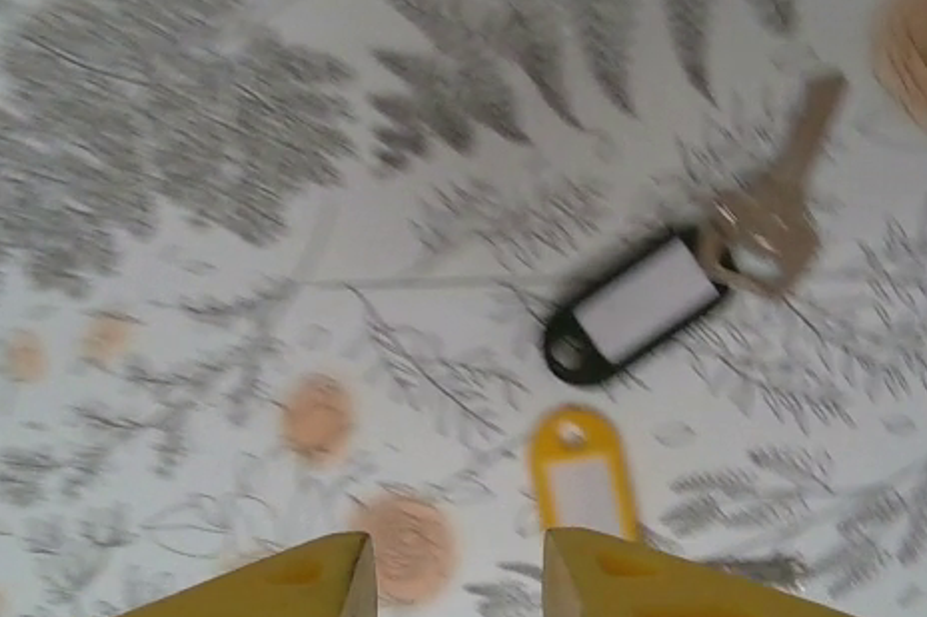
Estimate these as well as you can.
Q1. Measure the sideways offset of the yellow tag from the jaws. I need it in cm. No need to be exact. Tell me briefly.
A1. About 3 cm to the right, I think.

Q2. The black-tagged key near 658,292, left or right of the fingertips, and how much? I need it in cm. No need to be exact. Tell me briefly.
A2. Approximately 5 cm to the right.

Q3. The yellow tag: how far in front of the fingers, along the direction the hand points? I need it in cm. No need to be exact. Tell me briefly.
A3. Still 8 cm.

Q4. Along the approach direction, how far is the black-tagged key near 658,292 past the fingertips? I need it in cm. No need to be exact. Tell me briefly.
A4. About 9 cm along the axis.

